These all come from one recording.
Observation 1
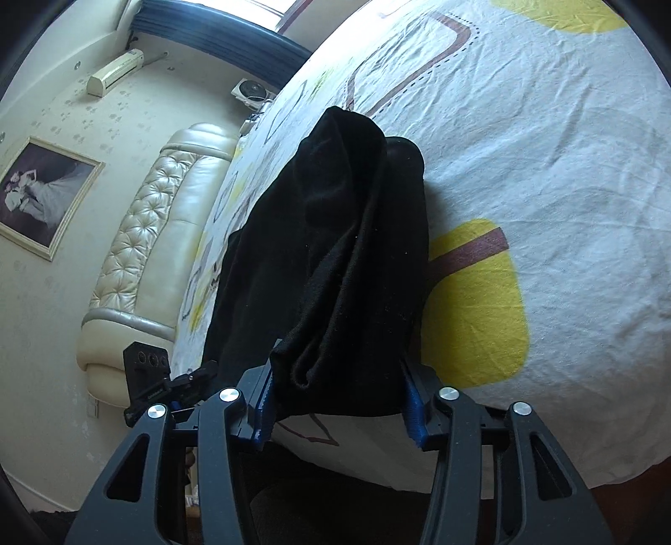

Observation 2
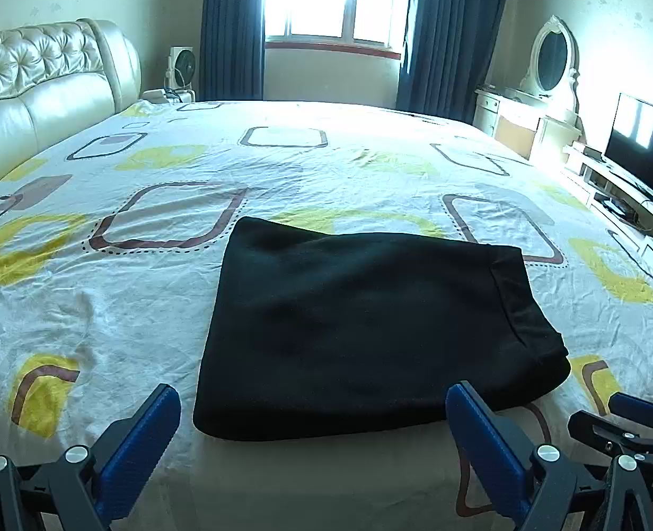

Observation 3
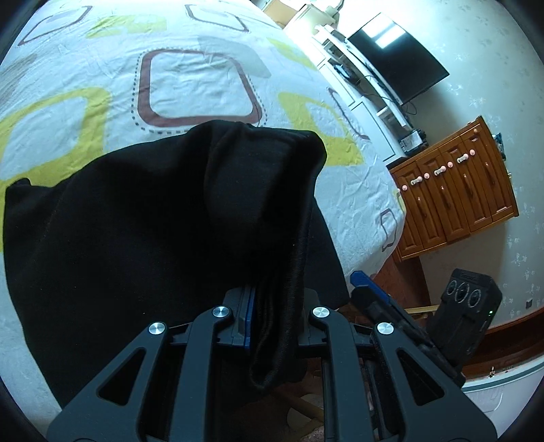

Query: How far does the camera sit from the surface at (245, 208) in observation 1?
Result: about 580mm
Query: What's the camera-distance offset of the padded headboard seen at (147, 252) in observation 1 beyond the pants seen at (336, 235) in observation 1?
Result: about 938mm
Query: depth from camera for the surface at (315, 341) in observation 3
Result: about 66mm
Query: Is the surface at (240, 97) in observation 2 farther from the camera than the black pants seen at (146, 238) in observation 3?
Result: yes
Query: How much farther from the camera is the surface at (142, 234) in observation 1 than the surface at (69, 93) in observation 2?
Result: 238mm
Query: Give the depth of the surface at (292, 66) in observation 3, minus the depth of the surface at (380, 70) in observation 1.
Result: 236mm
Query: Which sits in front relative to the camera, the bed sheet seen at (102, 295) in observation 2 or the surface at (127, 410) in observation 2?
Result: the surface at (127, 410) in observation 2
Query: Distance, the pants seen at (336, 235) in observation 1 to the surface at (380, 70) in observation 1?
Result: about 321mm
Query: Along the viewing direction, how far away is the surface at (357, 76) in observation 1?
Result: about 328mm
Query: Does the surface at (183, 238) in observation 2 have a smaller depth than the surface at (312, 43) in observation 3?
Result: yes
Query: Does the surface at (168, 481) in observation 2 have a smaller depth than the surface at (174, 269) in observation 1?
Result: yes
